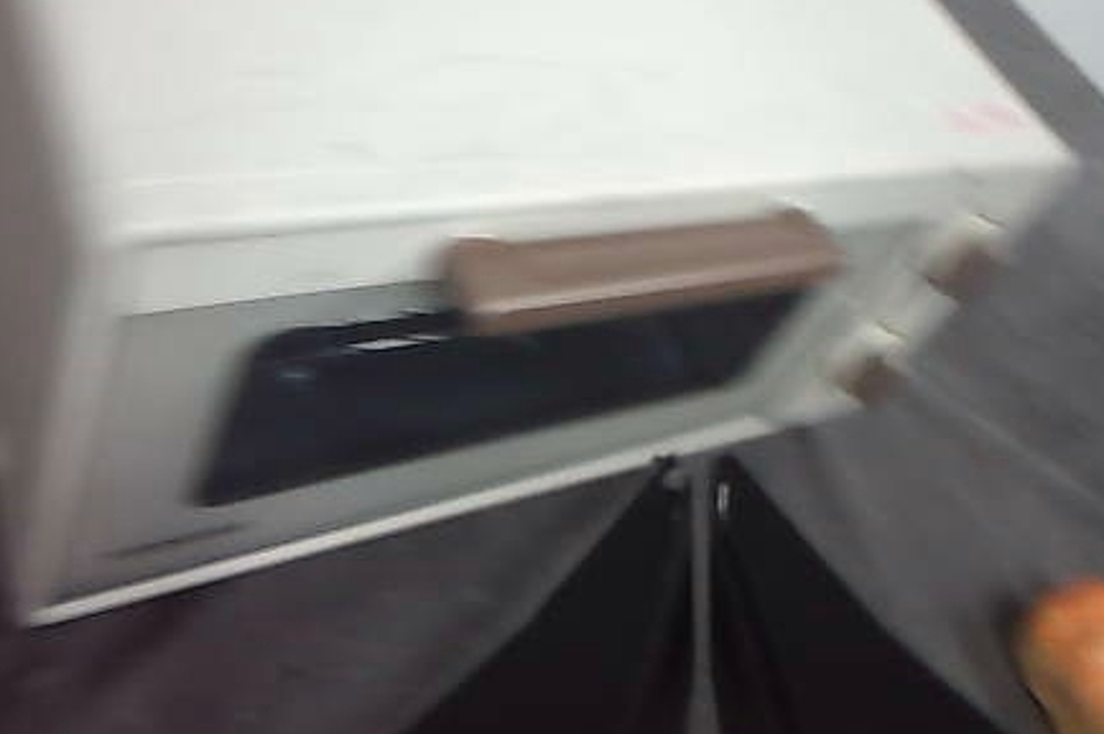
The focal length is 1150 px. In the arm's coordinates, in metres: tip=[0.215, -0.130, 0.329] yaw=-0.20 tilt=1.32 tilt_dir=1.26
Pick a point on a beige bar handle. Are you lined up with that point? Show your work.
Beige bar handle: at (511, 284)
Spot straight below the gripper: below the picture
Error right in the picture ≈ -0.010 m
Error up in the picture ≈ 0.150 m
Picture right, in the arm's axes = (cos(yaw), sin(yaw)) = (cos(-0.20), sin(-0.20)) = (0.980, -0.199)
Picture up, in the arm's axes = (-sin(yaw), cos(yaw)) = (0.199, 0.980)
Move = error right × picture right + error up × picture up = -0.010 × (0.980, -0.199) + 0.150 × (0.199, 0.980) = (0.020, 0.149) m
Goal = tip + move = (0.215, -0.130) + (0.020, 0.149) = (0.235, 0.019) m
Distance to move = √(0.020² + 0.149²) = 0.150 m
Lined up (within 0.02 m)? 0.150 ≥ 0.02, so no
